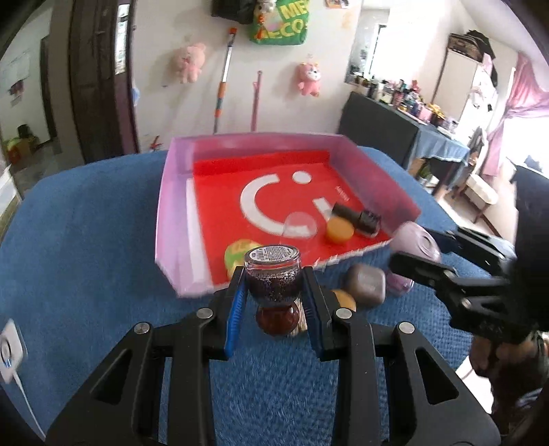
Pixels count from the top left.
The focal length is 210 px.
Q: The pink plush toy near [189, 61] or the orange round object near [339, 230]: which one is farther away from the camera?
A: pink plush toy
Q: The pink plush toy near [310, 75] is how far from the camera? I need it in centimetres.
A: 108.2
